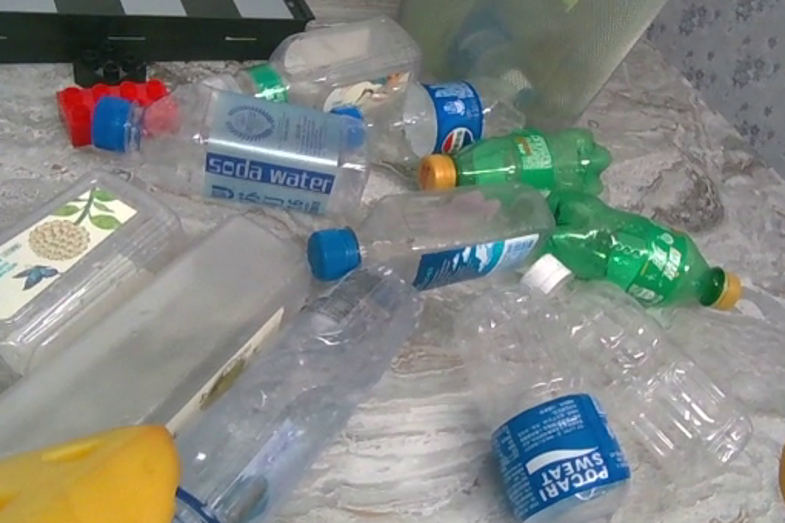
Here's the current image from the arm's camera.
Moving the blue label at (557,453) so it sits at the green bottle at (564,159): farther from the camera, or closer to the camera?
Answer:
farther
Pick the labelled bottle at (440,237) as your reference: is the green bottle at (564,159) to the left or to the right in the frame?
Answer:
right
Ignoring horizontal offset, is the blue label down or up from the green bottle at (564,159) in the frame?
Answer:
down
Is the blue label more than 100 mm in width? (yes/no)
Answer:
no
